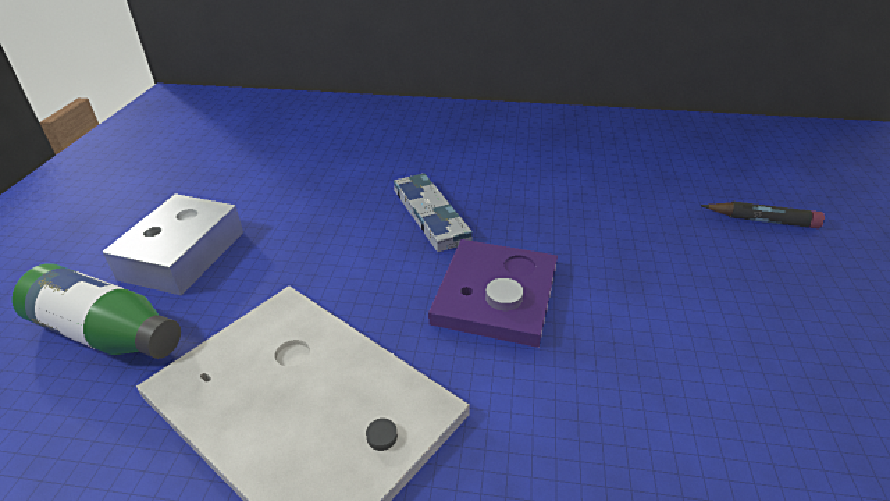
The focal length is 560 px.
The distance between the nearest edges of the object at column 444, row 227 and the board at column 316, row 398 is 126mm.
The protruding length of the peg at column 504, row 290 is 9mm.
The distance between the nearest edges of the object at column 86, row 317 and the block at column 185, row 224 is 27mm.
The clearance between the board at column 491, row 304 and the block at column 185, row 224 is 219mm.
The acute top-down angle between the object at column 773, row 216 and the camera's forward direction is 76 degrees.
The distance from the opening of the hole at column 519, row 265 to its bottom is 3mm.
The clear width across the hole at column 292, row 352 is 26mm.
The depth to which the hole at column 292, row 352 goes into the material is 6mm.
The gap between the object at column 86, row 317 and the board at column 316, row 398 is 9mm.
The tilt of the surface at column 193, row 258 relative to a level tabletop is 90 degrees.
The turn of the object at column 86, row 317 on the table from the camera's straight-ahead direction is 66 degrees.
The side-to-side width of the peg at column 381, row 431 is 20mm.
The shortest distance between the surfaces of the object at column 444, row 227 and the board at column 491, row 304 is 6mm.
